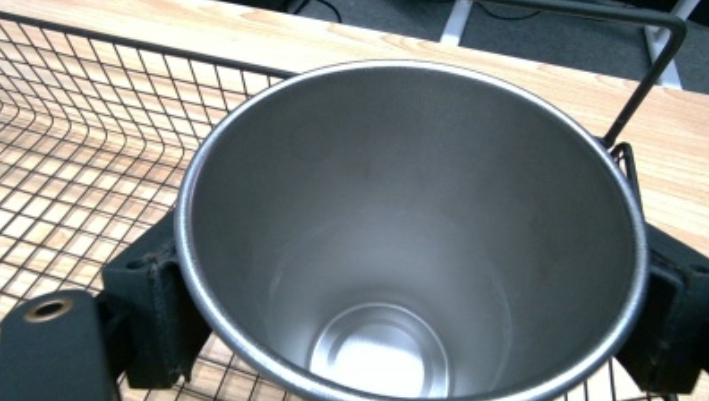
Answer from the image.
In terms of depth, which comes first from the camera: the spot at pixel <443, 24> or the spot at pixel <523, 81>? The spot at pixel <523, 81>.
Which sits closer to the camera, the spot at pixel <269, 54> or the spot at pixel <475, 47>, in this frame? The spot at pixel <269, 54>.
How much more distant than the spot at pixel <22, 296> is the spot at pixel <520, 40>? 123.5 cm.
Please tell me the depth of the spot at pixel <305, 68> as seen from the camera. 28.3 cm.
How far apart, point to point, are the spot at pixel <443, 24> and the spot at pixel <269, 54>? 136.8 cm.
